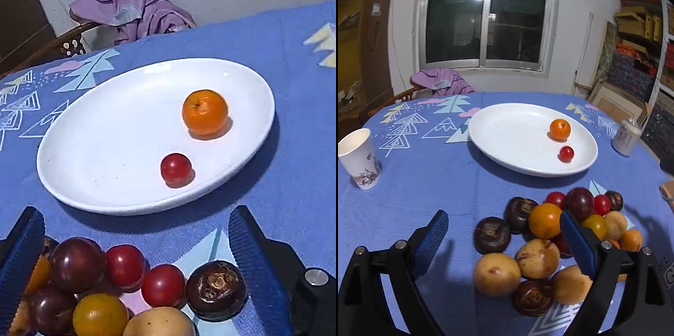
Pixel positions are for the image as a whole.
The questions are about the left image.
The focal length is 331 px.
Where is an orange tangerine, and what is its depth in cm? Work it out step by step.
Position in the image: (204, 111)
Edge pixels: (183, 120), (228, 109)
Size in pixels = √((228 - 183)² + (120 - 109)²) = 46 px
Physical size ≈ 4.7 cm
Distance = focal length × physical size / size in pixels = 331 × 4.7 / 46 = 33.8 cm
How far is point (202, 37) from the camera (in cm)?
55.2
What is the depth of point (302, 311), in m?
0.07
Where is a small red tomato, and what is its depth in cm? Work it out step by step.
Position in the image: (175, 169)
Edge pixels: (161, 177), (191, 164)
Size in pixels = √((191 - 161)² + (177 - 164)²) = 33 px
Physical size ≈ 2.8 cm
Distance = focal length × physical size / size in pixels = 331 × 2.8 / 33 = 28.1 cm
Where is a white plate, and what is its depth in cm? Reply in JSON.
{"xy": [104, 147], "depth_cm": 37.8}
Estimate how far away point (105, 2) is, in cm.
117.3
